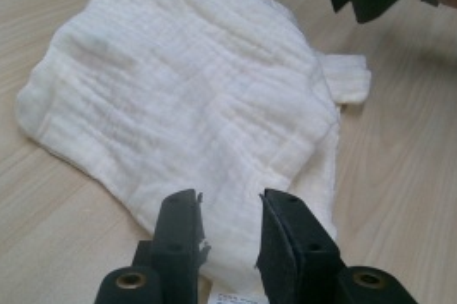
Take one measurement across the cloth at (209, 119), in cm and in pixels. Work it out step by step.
True span ≈ 16.2 cm
Endpoints: (64, 26), (332, 197)
Span in the image = √((332 − 64)² + (197 − 26)²) = 318 px
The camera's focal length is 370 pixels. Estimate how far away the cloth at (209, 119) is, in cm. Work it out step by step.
Distance from the camera = focal length × true span / span in the image = 370 × 16.2 / 318 = 18.8 cm
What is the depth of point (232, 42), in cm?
20.2
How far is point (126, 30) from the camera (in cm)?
19.2
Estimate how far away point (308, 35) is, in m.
0.313
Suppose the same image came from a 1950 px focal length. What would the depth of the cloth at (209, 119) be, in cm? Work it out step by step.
Distance from the camera = focal length × true span / span in the image = 1950 × 16.2 / 318 = 99.3 cm
